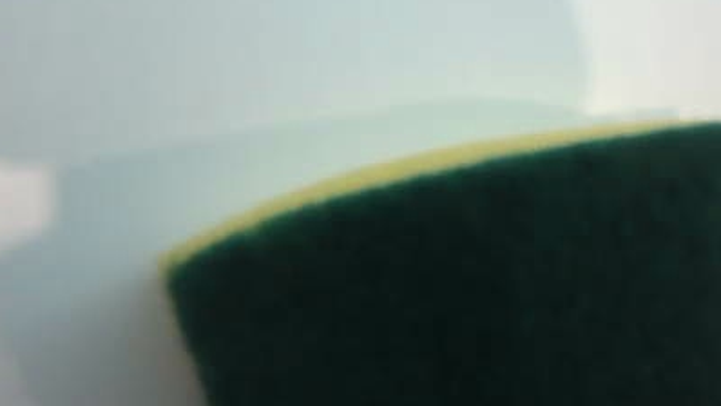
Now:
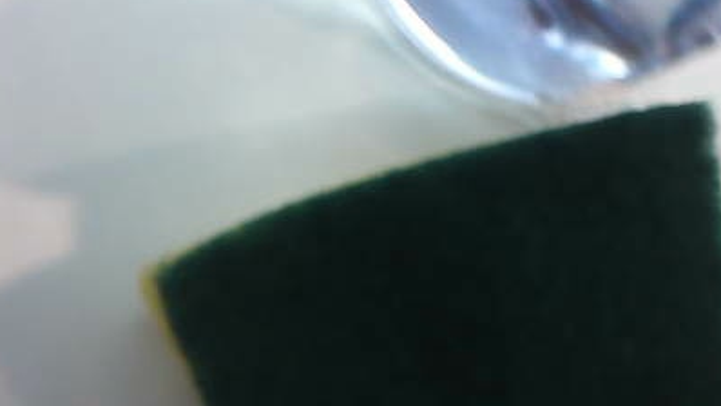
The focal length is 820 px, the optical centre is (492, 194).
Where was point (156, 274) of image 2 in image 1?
moved
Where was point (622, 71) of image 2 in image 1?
out of view
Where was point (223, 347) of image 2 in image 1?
on the gripper
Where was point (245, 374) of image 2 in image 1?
on the gripper
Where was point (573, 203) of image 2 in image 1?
moved
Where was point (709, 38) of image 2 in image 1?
out of view
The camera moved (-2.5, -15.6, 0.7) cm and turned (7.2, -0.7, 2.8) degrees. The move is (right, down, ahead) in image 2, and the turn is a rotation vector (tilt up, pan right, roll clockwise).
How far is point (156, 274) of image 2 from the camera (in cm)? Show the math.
In image 1: it moved, so can't triangulate
Estimated depth: about 10.7 cm
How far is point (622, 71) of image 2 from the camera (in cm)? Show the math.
In image 1: out of view, so can't triangulate
Estimated depth: about 13.7 cm
